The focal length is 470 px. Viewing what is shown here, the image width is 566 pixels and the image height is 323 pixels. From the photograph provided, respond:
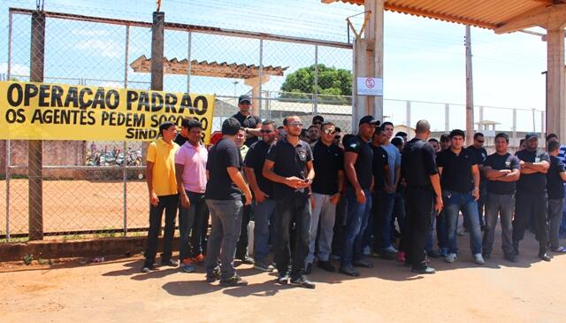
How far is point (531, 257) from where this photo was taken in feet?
24.0

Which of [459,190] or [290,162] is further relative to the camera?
[459,190]

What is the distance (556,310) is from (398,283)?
1667mm

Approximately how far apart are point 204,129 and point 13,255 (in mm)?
3029

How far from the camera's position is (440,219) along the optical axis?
285 inches

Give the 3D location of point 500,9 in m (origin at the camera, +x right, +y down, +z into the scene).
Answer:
(4.73, -3.30, 10.30)

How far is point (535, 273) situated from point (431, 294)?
2030mm

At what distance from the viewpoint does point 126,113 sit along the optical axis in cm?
659

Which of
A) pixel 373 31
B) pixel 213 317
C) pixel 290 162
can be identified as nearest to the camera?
pixel 213 317

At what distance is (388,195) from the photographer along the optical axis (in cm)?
704

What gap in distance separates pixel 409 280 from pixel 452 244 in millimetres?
1458

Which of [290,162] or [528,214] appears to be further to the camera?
[528,214]

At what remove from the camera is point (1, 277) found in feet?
18.6

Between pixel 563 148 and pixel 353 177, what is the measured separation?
5610 millimetres

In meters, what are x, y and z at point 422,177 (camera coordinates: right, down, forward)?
(1.84, 0.21, 6.28)

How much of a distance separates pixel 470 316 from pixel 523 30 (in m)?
8.85

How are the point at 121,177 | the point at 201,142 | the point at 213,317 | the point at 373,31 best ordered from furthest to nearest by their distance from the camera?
the point at 121,177, the point at 373,31, the point at 201,142, the point at 213,317

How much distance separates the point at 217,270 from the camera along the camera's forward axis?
18.5ft

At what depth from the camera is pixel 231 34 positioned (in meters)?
7.16

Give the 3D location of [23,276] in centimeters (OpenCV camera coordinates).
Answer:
(-314, 139, 574)

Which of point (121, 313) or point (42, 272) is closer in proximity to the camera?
point (121, 313)

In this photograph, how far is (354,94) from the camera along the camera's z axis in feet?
25.3

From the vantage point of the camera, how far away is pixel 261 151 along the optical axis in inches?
237
